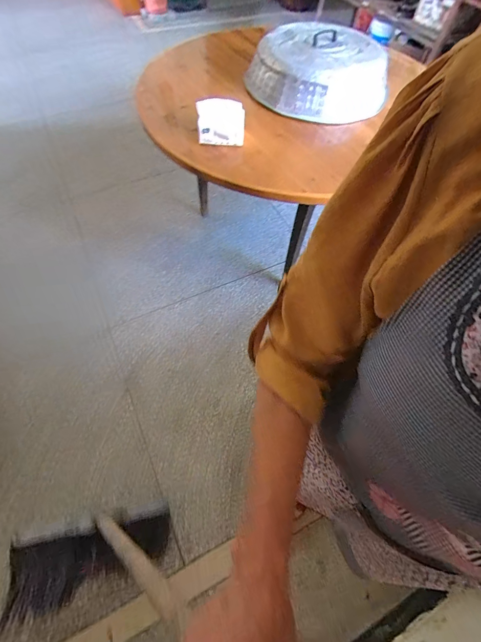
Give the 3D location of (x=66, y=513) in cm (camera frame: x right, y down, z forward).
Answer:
(-58.0, 64.0, 100.2)

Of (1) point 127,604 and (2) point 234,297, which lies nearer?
(1) point 127,604

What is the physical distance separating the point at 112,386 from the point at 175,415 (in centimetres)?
28.4

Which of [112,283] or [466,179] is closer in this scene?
[466,179]

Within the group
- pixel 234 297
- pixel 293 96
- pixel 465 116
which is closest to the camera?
pixel 465 116

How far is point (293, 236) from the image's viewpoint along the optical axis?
4.093ft

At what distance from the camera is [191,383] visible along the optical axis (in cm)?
122.6

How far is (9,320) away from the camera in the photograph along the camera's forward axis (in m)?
1.55

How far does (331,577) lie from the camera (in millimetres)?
976

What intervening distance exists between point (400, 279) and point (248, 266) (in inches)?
55.51

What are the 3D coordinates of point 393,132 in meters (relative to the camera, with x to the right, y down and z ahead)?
(0.086, -0.106, 0.170)

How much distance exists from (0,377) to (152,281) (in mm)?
733

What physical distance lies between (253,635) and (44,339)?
1420 mm

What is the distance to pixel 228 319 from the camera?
1395 millimetres

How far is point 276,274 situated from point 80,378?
100.0cm

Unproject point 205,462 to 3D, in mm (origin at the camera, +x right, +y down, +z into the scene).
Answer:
(-128, 521, 1113)

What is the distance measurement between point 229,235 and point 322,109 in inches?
31.10

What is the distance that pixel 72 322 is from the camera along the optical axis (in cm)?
138.4

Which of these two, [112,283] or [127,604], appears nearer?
[127,604]

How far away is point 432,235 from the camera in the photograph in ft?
0.53

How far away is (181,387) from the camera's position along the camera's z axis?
1.22 meters

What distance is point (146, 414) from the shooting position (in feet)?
3.85

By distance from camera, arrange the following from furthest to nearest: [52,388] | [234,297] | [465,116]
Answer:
[234,297] → [52,388] → [465,116]
